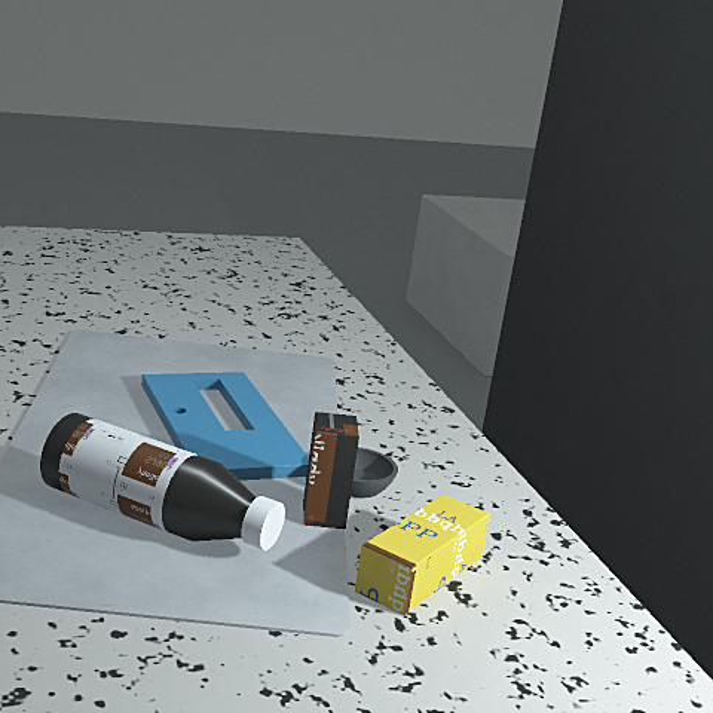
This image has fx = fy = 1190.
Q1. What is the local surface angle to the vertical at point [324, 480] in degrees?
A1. 0

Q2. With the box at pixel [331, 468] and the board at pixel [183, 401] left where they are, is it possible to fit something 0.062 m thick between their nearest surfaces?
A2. Nope.

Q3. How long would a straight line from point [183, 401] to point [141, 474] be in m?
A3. 0.191

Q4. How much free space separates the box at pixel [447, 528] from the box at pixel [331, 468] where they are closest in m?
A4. 0.045

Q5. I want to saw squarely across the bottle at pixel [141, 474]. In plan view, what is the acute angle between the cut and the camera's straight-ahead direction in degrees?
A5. 25

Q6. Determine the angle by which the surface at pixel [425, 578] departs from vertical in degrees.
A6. 0

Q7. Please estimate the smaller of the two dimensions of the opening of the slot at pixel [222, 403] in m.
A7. 0.023

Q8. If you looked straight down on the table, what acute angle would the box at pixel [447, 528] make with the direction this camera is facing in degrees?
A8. 31

